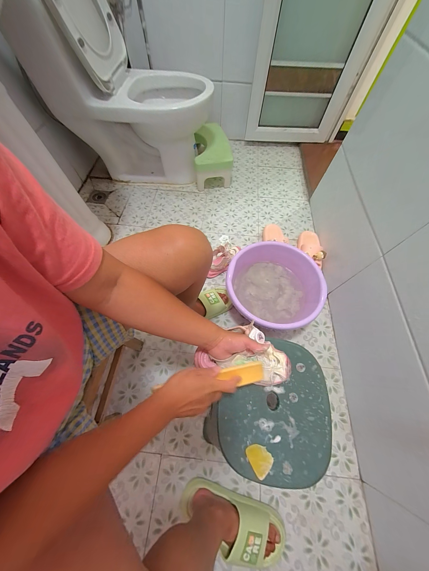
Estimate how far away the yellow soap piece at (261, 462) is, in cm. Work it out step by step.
Opposite edges: (247, 446), (264, 478)
True size ≈ 7.1 cm
Apparent size = √((264 − 247)² + (478 − 446)²) = 36 px
Focal length ≈ 190 px
Depth = focal length × true size / apparent size = 190 × 7.1 / 36 = 37.5 cm
